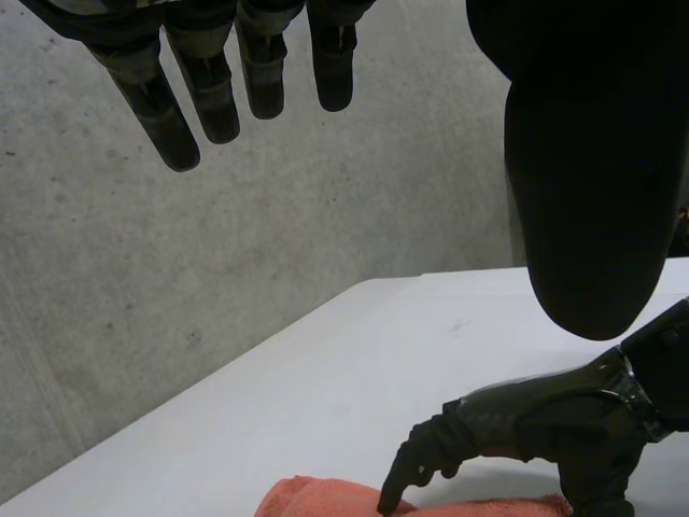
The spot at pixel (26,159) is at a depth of 58.3 centimeters.
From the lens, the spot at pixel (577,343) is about 46.8 centimeters away.
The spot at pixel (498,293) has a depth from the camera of 67.1 centimeters.
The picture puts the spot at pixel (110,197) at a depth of 65.5 centimeters.
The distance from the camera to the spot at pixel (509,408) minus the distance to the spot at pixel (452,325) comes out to -37.2 centimeters.
